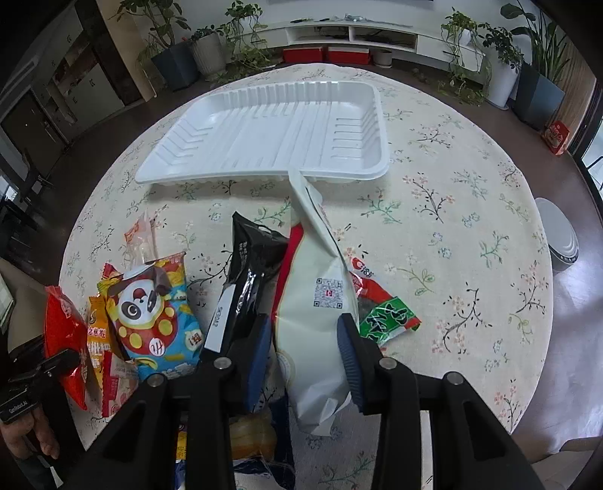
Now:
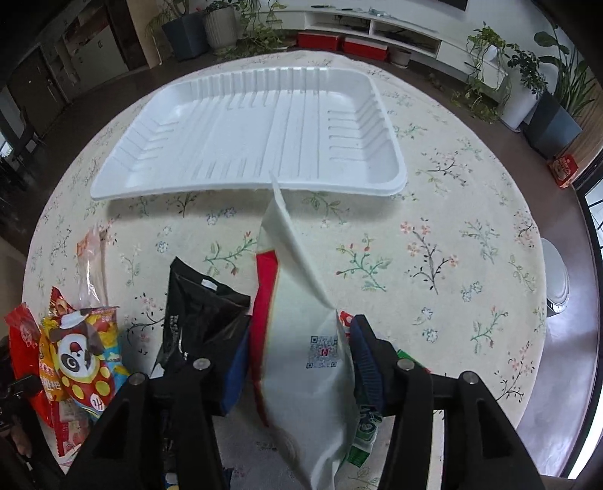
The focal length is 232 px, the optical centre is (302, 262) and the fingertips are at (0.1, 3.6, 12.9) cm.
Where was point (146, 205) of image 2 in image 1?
[192, 193]
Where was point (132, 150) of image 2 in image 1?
[172, 149]
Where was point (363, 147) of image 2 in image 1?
[361, 146]
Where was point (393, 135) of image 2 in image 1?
[382, 124]
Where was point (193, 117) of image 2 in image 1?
[225, 123]
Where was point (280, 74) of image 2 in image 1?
[298, 88]
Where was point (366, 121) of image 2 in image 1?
[367, 124]
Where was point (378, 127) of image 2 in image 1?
[373, 128]
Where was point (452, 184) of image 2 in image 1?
[439, 148]
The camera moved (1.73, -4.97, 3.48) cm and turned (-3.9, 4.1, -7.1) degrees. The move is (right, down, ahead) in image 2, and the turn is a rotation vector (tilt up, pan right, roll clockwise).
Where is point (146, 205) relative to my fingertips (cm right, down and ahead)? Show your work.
In image 1: (192, 193)
Lens distortion: large, but it has little effect on this depth
Without the rotation = (192, 193) rotated by (3.9, -4.1, 7.1) degrees = (179, 157)
Disparity in y = 157 - 205 = -48 px
Pixels from centre = 157 - 262 = -105 px
Depth = (focal length × move down - pixels from centre × move ahead) / disparity = (232 × (-4.97) - (-105) × 3.48) / (-48) = (-1153.04 - (-365.4)) / (-48) = -787.64 / (-48) = 16.4 cm
Right of the camera ≈ -13.5 cm
Down from the camera ≈ -5.0 cm
Offset = (right, down, depth) - fingertips = (-13.5, -5.0, 16.4) - (0.1, 3.6, 12.9) = (-13.6, -8.6, 3.5) cm
Would closing now pinch that exact spot? no
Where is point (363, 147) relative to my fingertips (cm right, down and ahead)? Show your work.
In image 1: (361, 146)
Lens distortion: too large to triangulate
Depth ≈ 17.0 cm
Right of the camera ≈ 5.0 cm
Down from the camera ≈ -9.5 cm
Offset = (right, down, depth) - fingertips = (5.0, -9.5, 17.0) - (0.1, 3.6, 12.9) = (4.9, -13.1, 4.1) cm
Would closing now pinch that exact spot? no
